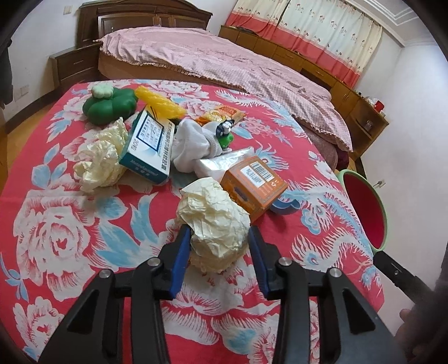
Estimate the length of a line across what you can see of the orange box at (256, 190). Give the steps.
Real size: about 4.4 cm
Endpoints: (233, 166), (270, 204)
Size in pixels = sqrt((270 - 233)^2 + (204 - 166)^2) = 53 px
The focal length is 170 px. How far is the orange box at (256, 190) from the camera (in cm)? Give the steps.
Depth = focal length * real size / size in pixels = 170 * 4.4 / 53 = 14.1 cm
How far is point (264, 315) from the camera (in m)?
0.12
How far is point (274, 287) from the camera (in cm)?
6.5
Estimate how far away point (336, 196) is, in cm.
25.3
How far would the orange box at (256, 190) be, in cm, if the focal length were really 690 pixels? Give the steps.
Depth = focal length * real size / size in pixels = 690 * 4.4 / 53 = 57.3 cm
